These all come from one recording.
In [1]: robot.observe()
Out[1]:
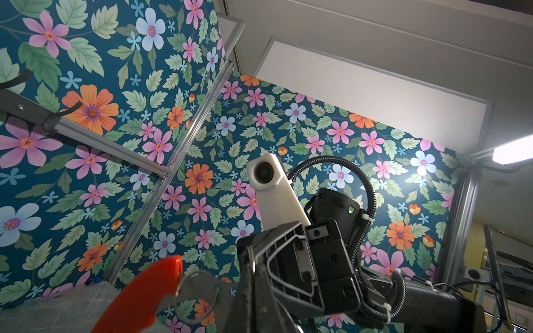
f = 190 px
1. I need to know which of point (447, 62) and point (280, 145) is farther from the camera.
point (447, 62)
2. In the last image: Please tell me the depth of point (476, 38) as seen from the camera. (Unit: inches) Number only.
51.3
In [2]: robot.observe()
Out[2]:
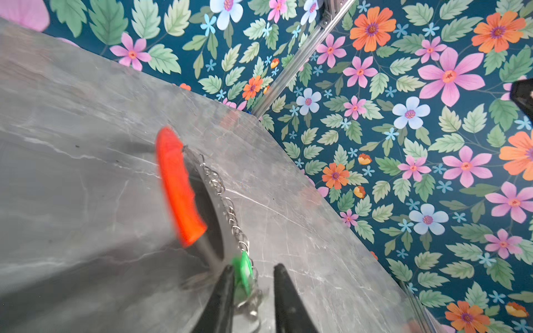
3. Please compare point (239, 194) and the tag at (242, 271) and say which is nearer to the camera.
tag at (242, 271)
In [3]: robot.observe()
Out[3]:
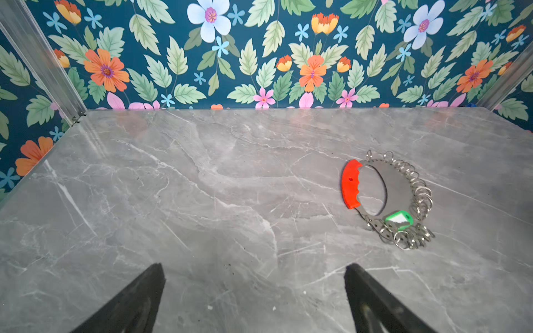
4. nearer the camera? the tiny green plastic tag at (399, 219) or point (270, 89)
tiny green plastic tag at (399, 219)
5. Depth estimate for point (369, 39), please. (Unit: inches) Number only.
17.8
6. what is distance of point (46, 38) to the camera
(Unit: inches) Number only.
15.0
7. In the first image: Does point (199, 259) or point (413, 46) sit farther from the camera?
point (413, 46)
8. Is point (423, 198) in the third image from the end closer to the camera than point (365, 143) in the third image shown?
No
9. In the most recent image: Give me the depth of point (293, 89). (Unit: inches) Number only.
20.1
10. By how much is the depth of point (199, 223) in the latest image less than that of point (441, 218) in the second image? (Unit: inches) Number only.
10.6
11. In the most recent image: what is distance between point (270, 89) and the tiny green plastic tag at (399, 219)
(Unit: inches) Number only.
15.5
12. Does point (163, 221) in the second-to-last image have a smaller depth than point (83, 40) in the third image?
Yes
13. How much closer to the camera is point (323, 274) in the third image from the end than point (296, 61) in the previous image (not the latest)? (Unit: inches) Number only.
19.3
